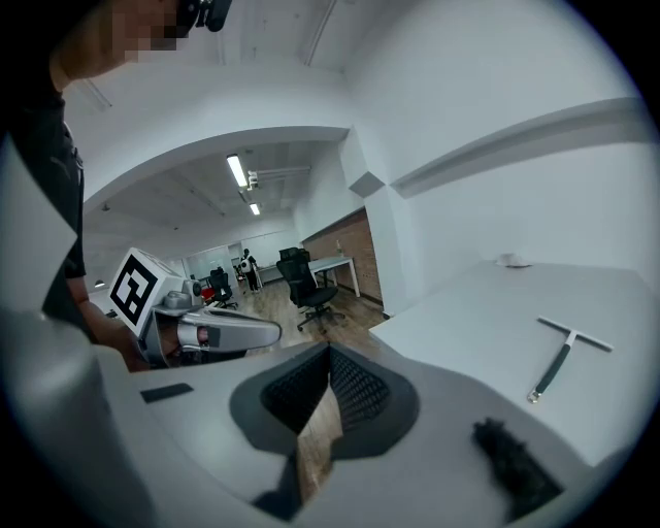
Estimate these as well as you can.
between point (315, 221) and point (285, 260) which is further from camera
Point (315, 221).
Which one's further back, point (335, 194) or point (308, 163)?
Point (308, 163).
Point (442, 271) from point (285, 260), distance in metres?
1.91 m.
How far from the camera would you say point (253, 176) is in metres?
2.83 m.
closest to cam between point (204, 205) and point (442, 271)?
Point (442, 271).
